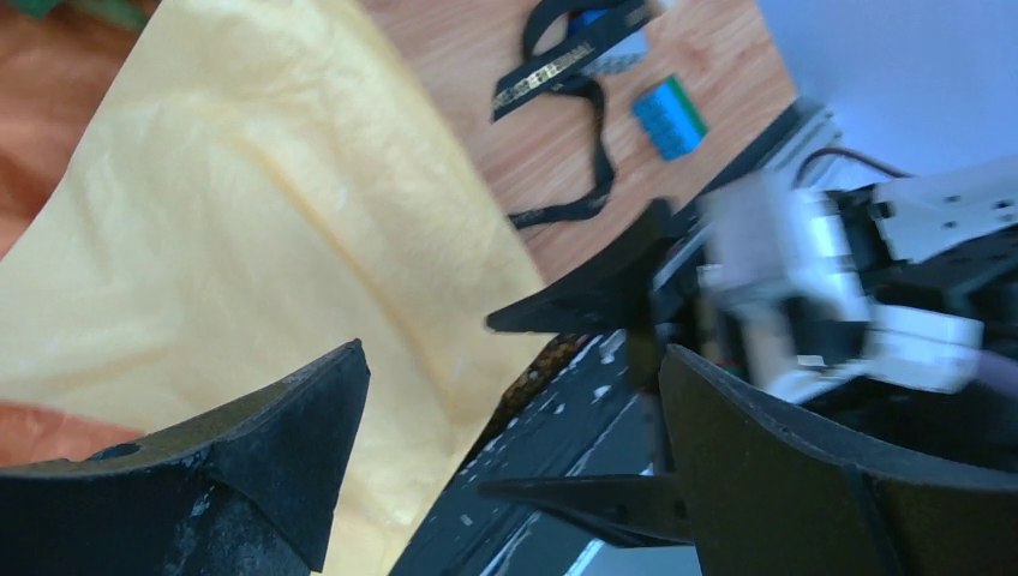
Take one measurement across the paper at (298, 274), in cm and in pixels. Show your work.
Real size ≈ 25.2 cm
Endpoints: (83, 140), (497, 399)
Apparent size = √((497 - 83)² + (399 - 140)²) = 488 px
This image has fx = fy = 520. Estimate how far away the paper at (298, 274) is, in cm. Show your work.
Distance = focal length · real size / apparent size = 520 · 25.2 / 488 = 26.9 cm
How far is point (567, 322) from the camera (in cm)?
27.8
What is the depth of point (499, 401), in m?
0.380
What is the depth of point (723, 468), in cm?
10.5
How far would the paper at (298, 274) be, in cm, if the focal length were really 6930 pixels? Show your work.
Distance = focal length · real size / apparent size = 6930 · 25.2 / 488 = 357.9 cm
